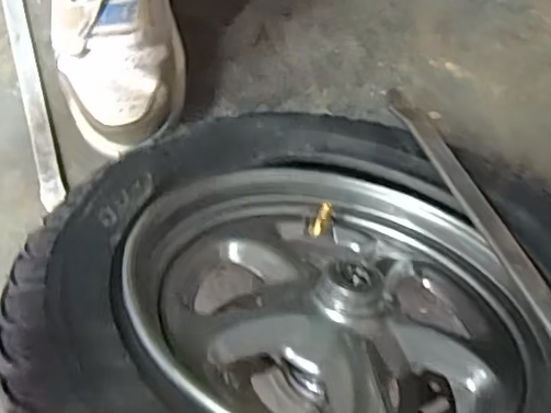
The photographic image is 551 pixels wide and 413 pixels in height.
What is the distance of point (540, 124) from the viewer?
58.8 centimetres

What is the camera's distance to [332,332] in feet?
1.244

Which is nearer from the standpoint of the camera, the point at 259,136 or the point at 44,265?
the point at 44,265

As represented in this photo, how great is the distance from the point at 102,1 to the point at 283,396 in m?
0.321

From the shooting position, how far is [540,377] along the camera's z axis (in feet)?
1.294

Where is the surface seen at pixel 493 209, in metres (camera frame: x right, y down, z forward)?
(0.145, 0.002, 0.447)

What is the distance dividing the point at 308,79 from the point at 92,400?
378 mm

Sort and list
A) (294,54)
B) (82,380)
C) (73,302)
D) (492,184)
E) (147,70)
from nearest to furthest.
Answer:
1. (82,380)
2. (73,302)
3. (492,184)
4. (147,70)
5. (294,54)

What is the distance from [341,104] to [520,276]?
248 mm

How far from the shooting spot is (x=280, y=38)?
60.7cm

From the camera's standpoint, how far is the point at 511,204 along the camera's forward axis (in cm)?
45.0

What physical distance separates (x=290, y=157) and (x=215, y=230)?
0.260 ft

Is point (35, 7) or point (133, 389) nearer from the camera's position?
point (133, 389)

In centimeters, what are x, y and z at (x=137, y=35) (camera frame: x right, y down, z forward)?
(-10.9, -13.5, 52.2)

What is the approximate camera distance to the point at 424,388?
17.70 inches

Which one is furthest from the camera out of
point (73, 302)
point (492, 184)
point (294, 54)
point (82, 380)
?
point (294, 54)

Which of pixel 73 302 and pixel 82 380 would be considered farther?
pixel 73 302

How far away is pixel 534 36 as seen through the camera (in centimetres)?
60.1

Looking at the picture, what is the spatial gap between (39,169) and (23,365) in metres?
0.289

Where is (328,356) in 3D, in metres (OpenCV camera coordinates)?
(0.029, 0.083, 0.371)

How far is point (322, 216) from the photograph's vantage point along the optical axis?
478 mm

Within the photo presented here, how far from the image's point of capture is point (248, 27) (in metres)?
0.609

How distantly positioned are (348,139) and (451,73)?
0.163 metres
